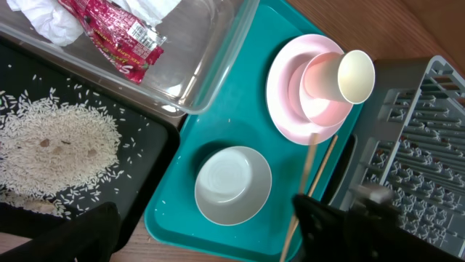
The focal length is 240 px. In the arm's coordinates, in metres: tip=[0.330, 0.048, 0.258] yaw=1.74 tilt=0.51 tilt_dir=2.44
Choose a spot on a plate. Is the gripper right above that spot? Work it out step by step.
Plate: pixel (280, 109)
Spot straight below the gripper: (159, 131)
Offset right in the image ≈ 0.191 m
Offset up in the image ≈ 0.031 m
Image right, in the arm's axes = (cos(yaw), sin(yaw)) = (cos(1.74), sin(1.74)) = (-0.168, 0.986)
Image up, in the arm's axes = (-sin(yaw), cos(yaw)) = (-0.986, -0.168)
Move = offset right × image right + offset up × image up = 0.191 × (-0.168, 0.986) + 0.031 × (-0.986, -0.168) = (-0.063, 0.183) m
Goal = tip + move = (0.330, 0.048) + (-0.063, 0.183) = (0.267, 0.231) m
Length of the move = √((-0.063)² + 0.183²) = 0.194 m
Lined up (within 0.02 m)? 0.194 ≥ 0.02, so no
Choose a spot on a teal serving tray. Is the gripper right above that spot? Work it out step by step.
Teal serving tray: pixel (217, 138)
Spot straight below the gripper: (159, 131)
Offset right in the image ≈ 0.086 m
Offset up in the image ≈ -0.015 m
Image right, in the arm's axes = (cos(yaw), sin(yaw)) = (cos(1.74), sin(1.74)) = (-0.168, 0.986)
Image up, in the arm's axes = (-sin(yaw), cos(yaw)) = (-0.986, -0.168)
Move = offset right × image right + offset up × image up = 0.086 × (-0.168, 0.986) + (-0.015) × (-0.986, -0.168) = (0.000, 0.087) m
Goal = tip + move = (0.330, 0.048) + (0.000, 0.087) = (0.330, 0.135) m
Length of the move = √(0.000² + 0.087²) = 0.087 m
Lined up (within 0.02 m)? 0.087 ≥ 0.02, so no
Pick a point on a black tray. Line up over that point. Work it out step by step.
Black tray: pixel (157, 142)
Spot straight below the gripper: (159, 131)
Offset right in the image ≈ -0.004 m
Offset up in the image ≈ -0.014 m
Image right, in the arm's axes = (cos(yaw), sin(yaw)) = (cos(1.74), sin(1.74)) = (-0.168, 0.986)
Image up, in the arm's axes = (-sin(yaw), cos(yaw)) = (-0.986, -0.168)
Move = offset right × image right + offset up × image up = -0.004 × (-0.168, 0.986) + (-0.014) × (-0.986, -0.168) = (0.014, -0.002) m
Goal = tip + move = (0.330, 0.048) + (0.014, -0.002) = (0.344, 0.046) m
Length of the move = √(0.014² + (-0.002)²) = 0.014 m
Already lined up (within 0.02 m)? 0.014 < 0.02, so yes
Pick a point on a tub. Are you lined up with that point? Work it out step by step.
Tub: pixel (217, 44)
Spot straight below the gripper: (159, 131)
Offset right in the image ≈ 0.082 m
Offset up in the image ≈ 0.126 m
Image right, in the arm's axes = (cos(yaw), sin(yaw)) = (cos(1.74), sin(1.74)) = (-0.168, 0.986)
Image up, in the arm's axes = (-sin(yaw), cos(yaw)) = (-0.986, -0.168)
Move = offset right × image right + offset up × image up = 0.082 × (-0.168, 0.986) + 0.126 × (-0.986, -0.168) = (-0.138, 0.060) m
Goal = tip + move = (0.330, 0.048) + (-0.138, 0.060) = (0.192, 0.108) m
Length of the move = √((-0.138)² + 0.060²) = 0.150 m
Lined up (within 0.02 m)? 0.150 ≥ 0.02, so no
